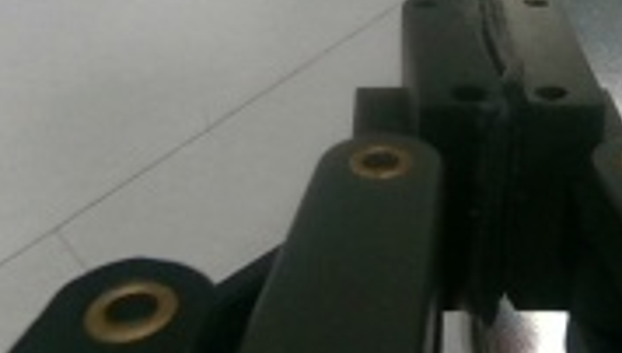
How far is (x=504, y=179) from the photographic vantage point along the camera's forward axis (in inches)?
3.32

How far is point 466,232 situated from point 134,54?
151 mm

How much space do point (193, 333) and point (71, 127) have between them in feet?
0.499

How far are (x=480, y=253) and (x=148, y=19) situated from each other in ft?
0.523

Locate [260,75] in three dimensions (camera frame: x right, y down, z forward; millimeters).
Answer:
(-13, -28, 213)

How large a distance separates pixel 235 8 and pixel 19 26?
0.192 feet

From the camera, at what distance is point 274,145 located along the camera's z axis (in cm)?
20.3

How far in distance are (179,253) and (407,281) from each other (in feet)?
0.430

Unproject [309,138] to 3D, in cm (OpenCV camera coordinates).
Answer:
(0.0, -1.0, 20.4)

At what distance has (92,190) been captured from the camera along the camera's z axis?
0.196 metres

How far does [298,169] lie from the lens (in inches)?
7.83

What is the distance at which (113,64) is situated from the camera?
0.703 ft

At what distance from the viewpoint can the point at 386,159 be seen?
81 millimetres

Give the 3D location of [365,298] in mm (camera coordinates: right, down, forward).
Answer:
(5, 10, 62)

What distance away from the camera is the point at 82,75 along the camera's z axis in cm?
21.2

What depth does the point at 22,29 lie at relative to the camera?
0.719 ft

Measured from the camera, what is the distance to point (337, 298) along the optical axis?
6.2cm
